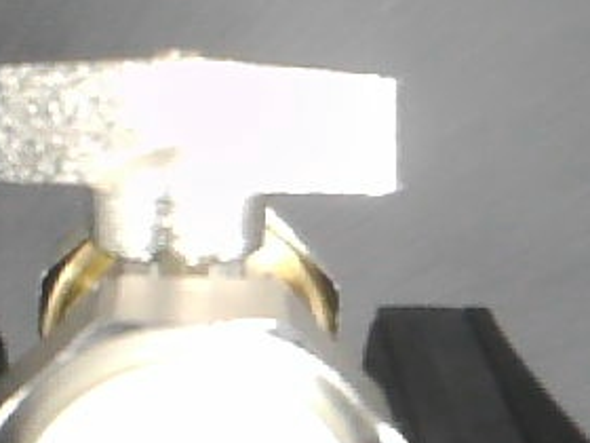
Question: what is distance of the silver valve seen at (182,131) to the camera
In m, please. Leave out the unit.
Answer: 0.103

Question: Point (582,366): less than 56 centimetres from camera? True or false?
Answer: true

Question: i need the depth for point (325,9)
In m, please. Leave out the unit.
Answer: 0.259

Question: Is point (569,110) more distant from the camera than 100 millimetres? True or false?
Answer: true

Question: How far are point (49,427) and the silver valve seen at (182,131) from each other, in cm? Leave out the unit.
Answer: 3.0

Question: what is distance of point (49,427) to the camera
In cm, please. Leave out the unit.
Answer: 9.5

